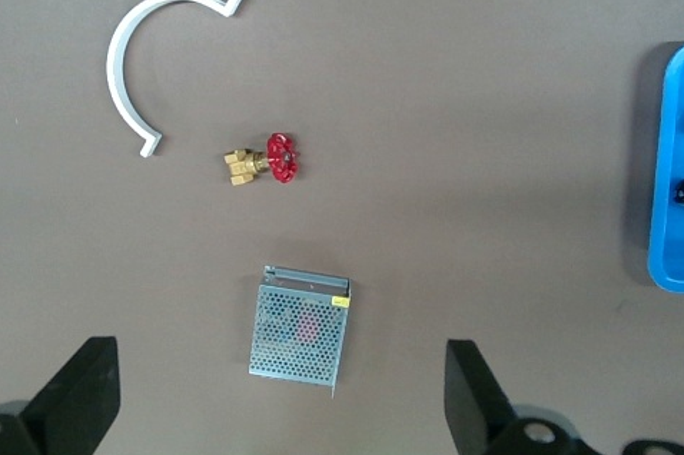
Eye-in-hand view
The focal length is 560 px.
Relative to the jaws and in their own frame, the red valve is three centimetres to the left, three centimetres up and forty centimetres forward.
